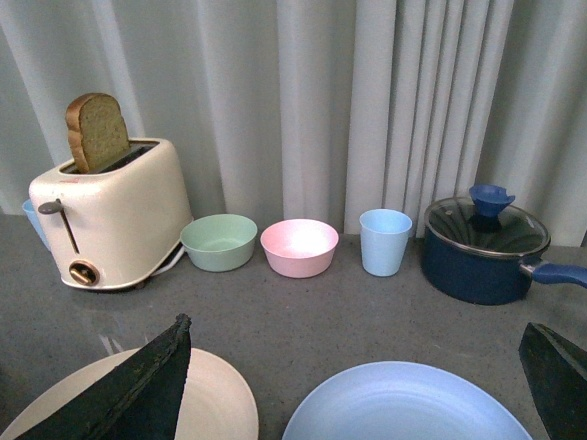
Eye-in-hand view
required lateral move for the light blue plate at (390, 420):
Right
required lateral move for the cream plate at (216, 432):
Left
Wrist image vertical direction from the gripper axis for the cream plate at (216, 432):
Down
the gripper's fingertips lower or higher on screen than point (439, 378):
Higher
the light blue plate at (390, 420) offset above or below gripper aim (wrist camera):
27 centimetres down
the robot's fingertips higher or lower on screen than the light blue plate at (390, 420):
Higher
